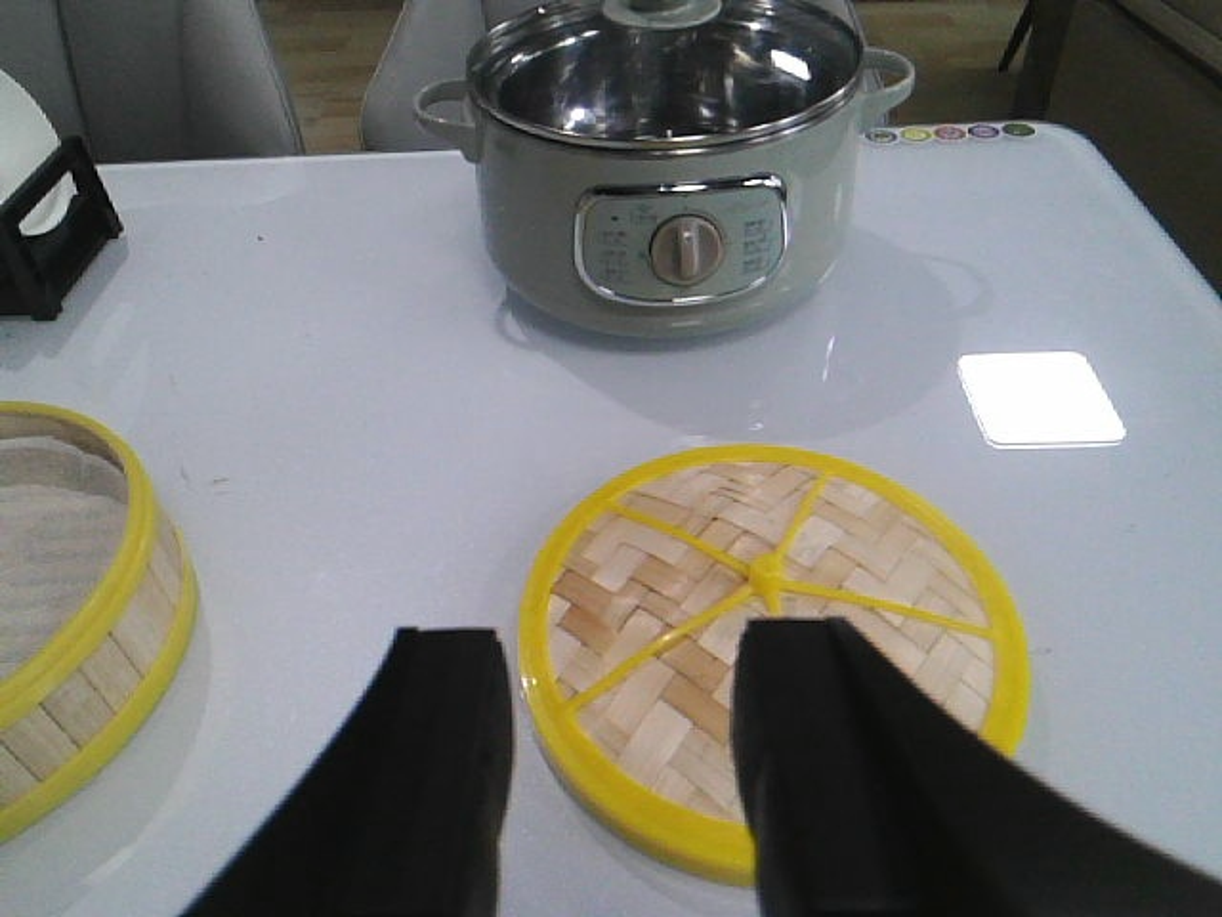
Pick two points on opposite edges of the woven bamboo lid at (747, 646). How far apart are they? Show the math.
Physical size ~ 22.0 cm
Edge pixels: (545, 749), (966, 537)
Size in pixels = sqrt((966 - 545)**2 + (749 - 537)**2) = 471 px
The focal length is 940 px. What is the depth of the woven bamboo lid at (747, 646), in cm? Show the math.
Distance from the camera = focal length * physical size / size in pixels = 940 * 22.0 / 471 = 43.9 cm
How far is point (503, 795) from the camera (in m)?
0.096
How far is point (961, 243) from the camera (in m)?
0.667
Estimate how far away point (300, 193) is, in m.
0.760
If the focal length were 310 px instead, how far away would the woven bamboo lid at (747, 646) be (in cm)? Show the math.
Distance from the camera = focal length * physical size / size in pixels = 310 * 22.0 / 471 = 14.5 cm
